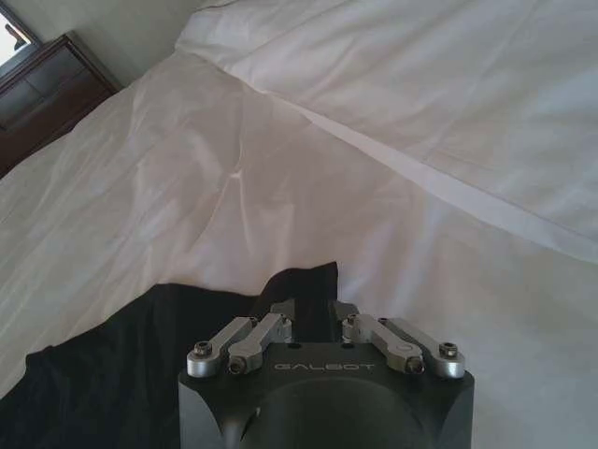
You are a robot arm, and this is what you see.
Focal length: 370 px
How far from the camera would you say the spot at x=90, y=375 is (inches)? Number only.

14

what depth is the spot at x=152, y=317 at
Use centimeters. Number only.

34

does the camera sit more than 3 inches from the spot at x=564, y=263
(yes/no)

Yes.

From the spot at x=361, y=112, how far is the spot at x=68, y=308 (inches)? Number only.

17

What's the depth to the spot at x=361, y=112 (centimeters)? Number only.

33

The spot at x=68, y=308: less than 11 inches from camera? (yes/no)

No.

